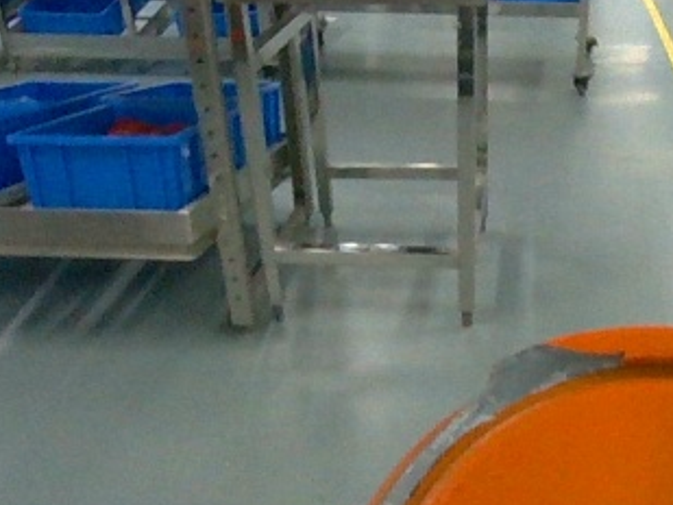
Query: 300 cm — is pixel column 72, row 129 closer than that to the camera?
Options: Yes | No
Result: Yes
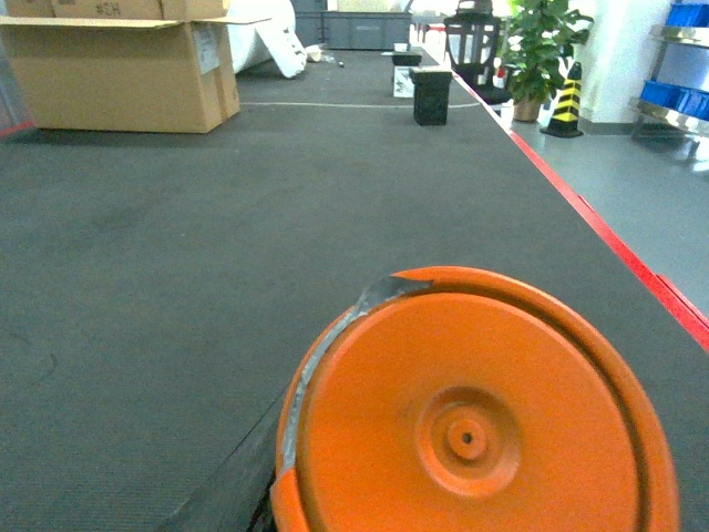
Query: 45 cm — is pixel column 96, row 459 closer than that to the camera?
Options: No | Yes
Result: Yes
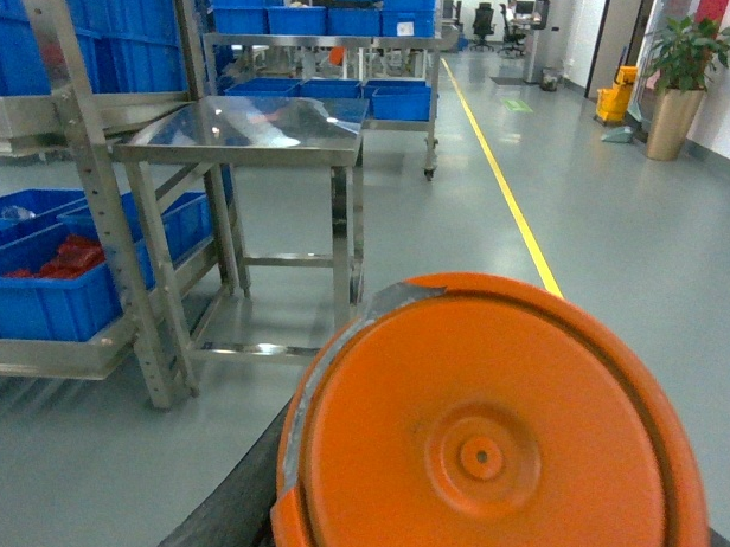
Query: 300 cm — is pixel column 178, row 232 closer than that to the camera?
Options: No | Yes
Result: Yes
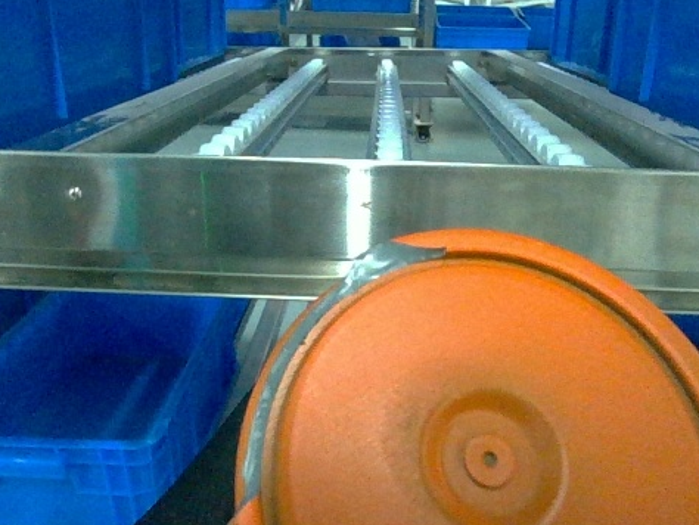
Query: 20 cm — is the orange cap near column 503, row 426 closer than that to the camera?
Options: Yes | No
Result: Yes
